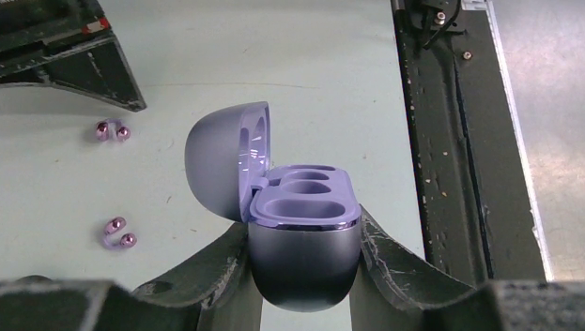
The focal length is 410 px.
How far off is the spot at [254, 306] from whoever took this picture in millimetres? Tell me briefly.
Depth: 112 mm.
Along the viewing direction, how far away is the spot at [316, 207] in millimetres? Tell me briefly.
98 mm, roughly.
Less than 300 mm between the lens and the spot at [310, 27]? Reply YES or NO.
NO.
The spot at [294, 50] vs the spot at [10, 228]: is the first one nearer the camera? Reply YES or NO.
NO.
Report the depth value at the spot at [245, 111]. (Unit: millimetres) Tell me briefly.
About 100 mm from the camera.
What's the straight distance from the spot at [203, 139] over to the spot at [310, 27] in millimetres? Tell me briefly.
Straight line: 396 mm.
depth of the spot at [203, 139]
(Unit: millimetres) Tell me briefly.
Maybe 94 mm.
